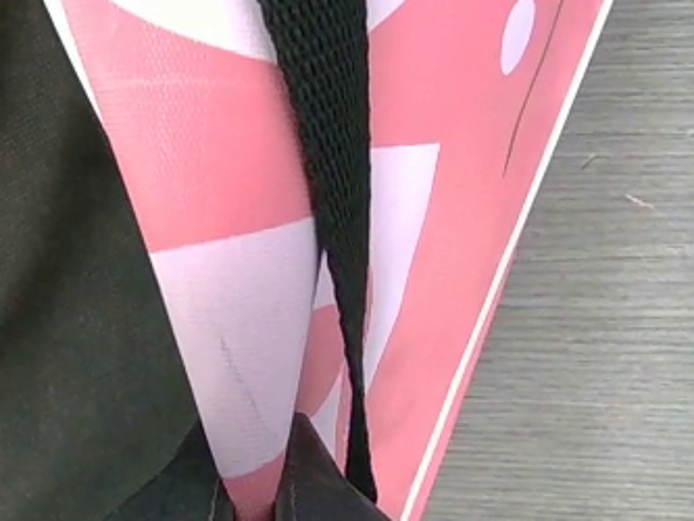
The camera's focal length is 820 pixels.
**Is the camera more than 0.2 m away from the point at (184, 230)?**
No.

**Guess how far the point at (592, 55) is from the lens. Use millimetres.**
253 mm.

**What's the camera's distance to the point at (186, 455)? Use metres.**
0.113 m.

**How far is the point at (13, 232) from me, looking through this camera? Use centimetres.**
21.1 cm.

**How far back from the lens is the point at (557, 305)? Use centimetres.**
25.9 cm.

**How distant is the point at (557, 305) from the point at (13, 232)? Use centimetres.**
16.2 cm.

